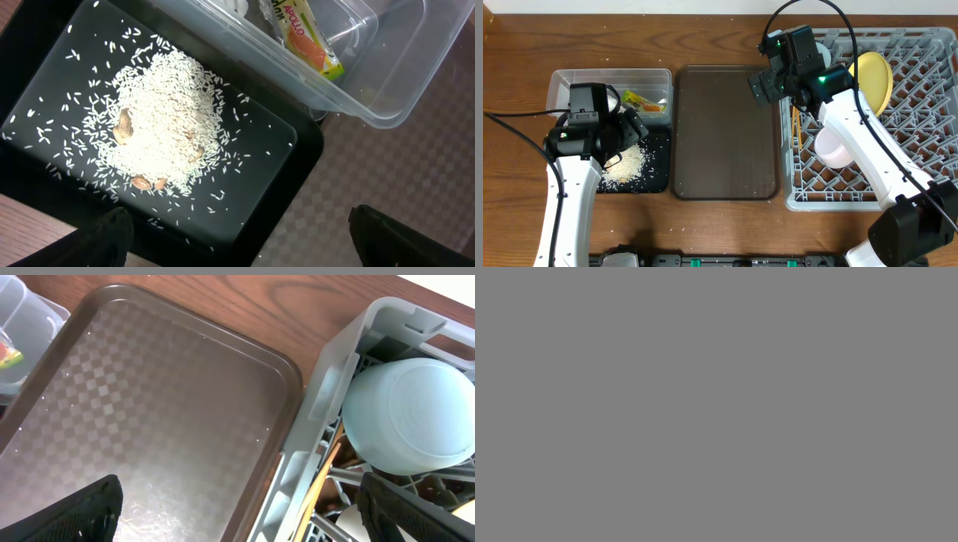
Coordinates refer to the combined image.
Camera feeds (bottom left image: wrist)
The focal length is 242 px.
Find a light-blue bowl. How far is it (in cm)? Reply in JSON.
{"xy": [412, 416], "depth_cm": 20.6}
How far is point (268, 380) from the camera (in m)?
0.304
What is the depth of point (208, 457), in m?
0.287
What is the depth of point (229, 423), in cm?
29.4
